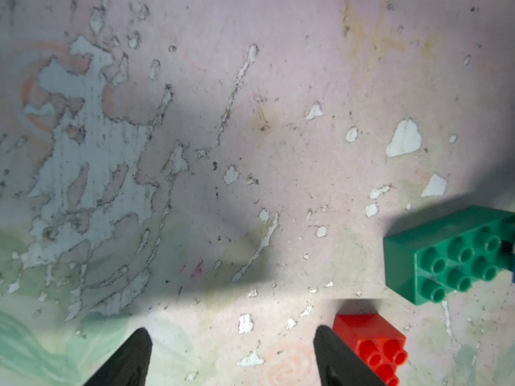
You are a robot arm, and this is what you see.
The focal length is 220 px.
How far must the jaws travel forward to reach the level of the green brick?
The green brick lies ahead of the gripper tips, along the gripper axis, by 2.5 cm.

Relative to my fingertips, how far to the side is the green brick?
Laterally, the green brick lies away from the gripper tips by 11.2 cm to the right.

